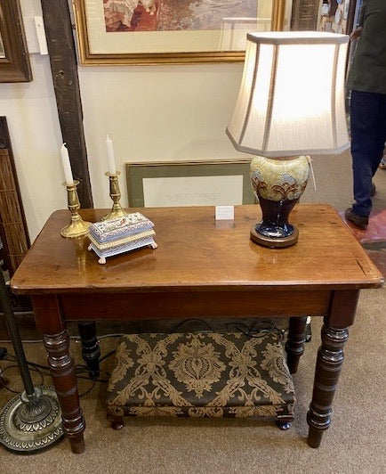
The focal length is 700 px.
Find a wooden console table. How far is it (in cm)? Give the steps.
Pixel: (200, 287)
Edges: (16, 292), (381, 281)
Size in pixels = sqrt((381 - 16)**2 + (292 - 281)**2) = 365 px
Physical size ~ 105.7 cm
Distance from the camera = focal length * physical size / size in pixels = 700 * 105.7 / 365 = 202.7 cm
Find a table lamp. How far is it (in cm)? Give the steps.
Pixel: (289, 118)
Edges: (268, 245), (301, 31)
Size in pixels = sqrt((301 - 268)**2 + (245 - 31)**2) = 217 px
Physical size ~ 58.8 cm
Distance from the camera = focal length * physical size / size in pixels = 700 * 58.8 / 217 = 189.7 cm
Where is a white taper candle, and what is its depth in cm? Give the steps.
Pixel: (66, 165)
Edges: (63, 143), (69, 184)
Size in pixels = sqrt((69 - 63)**2 + (184 - 143)**2) = 41 px
Physical size ~ 12.7 cm
Distance from the camera = focal length * physical size / size in pixels = 700 * 12.7 / 41 = 216.8 cm
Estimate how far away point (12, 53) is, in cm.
227.8
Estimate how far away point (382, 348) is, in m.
2.73
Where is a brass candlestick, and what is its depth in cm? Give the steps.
Pixel: (76, 218)
Edges: (74, 179), (76, 237)
Size in pixels = sqrt((76 - 74)**2 + (237 - 179)**2) = 58 px
Physical size ~ 18.1 cm
Distance from the camera = focal length * physical size / size in pixels = 700 * 18.1 / 58 = 218.4 cm
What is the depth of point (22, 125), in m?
2.43
